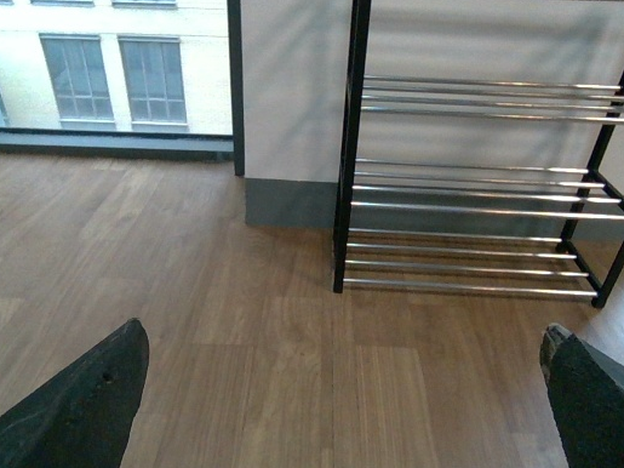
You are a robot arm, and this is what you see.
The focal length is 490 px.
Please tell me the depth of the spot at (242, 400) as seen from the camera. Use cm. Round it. 68
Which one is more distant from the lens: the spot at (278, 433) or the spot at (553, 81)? spot at (553, 81)
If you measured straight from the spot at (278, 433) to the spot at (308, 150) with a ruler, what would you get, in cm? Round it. 53
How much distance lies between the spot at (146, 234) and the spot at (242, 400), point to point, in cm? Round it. 50
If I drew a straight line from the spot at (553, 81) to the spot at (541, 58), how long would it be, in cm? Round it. 5
